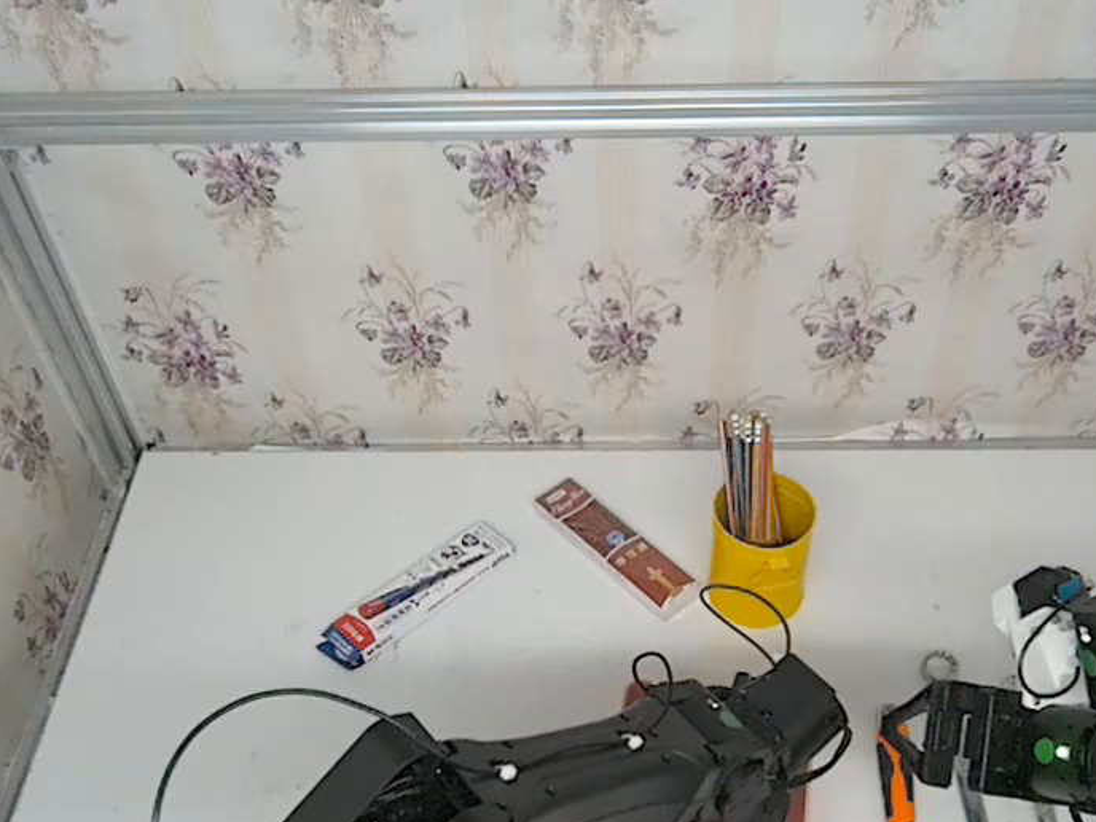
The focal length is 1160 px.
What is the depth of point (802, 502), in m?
1.051
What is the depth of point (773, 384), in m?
1.220
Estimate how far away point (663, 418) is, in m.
1.238
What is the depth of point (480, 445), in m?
1.262
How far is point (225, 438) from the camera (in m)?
1.255
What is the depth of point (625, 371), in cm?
120.4
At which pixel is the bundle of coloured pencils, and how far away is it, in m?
(755, 510), 1.033 m
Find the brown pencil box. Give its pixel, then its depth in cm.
(663, 585), 110.1 cm
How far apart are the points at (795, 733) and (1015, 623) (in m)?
0.159
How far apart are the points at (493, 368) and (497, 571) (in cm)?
22.2
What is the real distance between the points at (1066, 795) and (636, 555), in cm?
52.5
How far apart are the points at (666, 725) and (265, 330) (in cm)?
69.6
